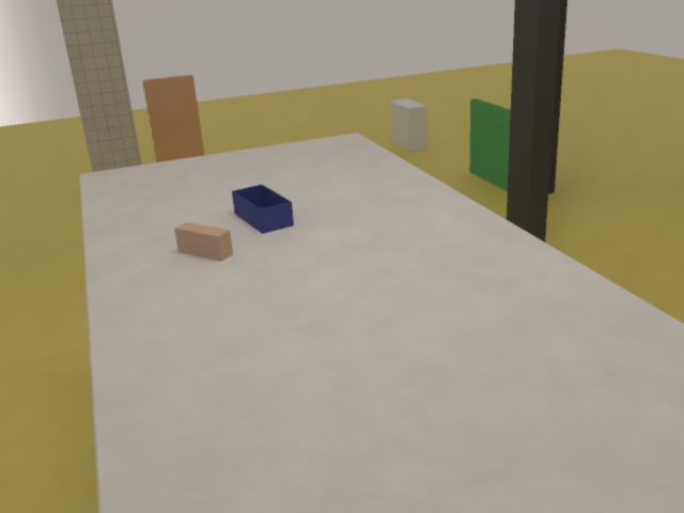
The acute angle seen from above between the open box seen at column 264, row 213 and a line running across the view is 60°.
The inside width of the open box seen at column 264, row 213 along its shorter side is 5 cm.
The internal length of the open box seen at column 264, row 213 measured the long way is 11 cm.
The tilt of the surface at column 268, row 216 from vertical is 0°.
